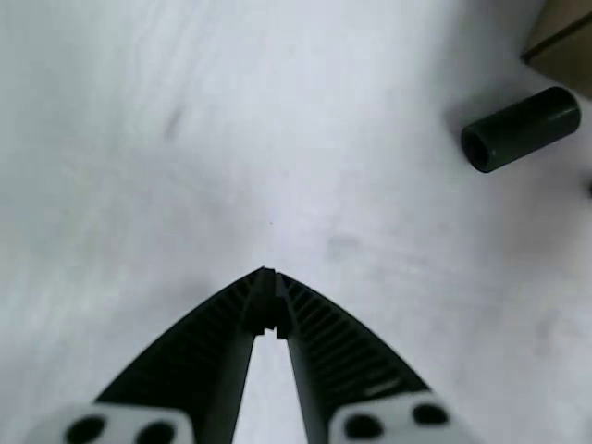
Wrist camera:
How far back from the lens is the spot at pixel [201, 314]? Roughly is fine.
11 cm.

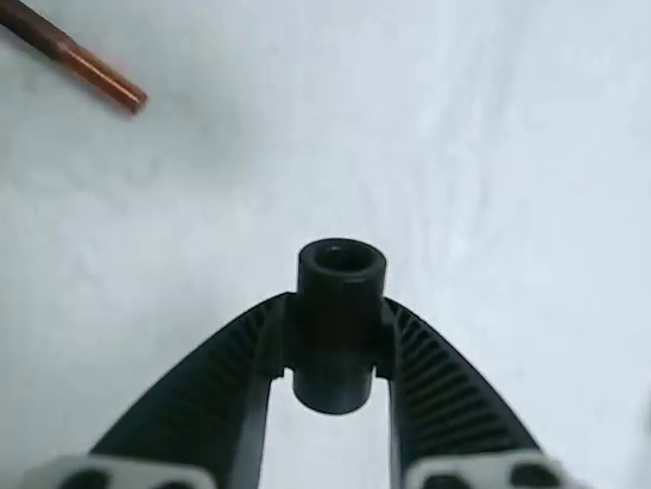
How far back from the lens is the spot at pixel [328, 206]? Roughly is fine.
20 cm.

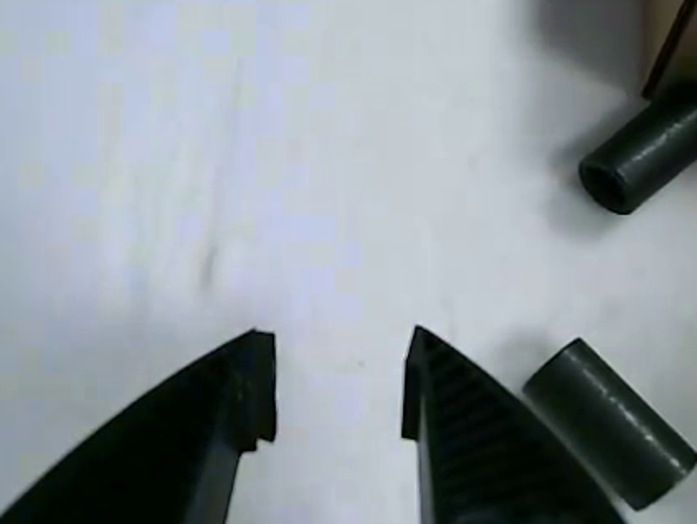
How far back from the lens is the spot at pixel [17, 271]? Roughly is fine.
20 cm.

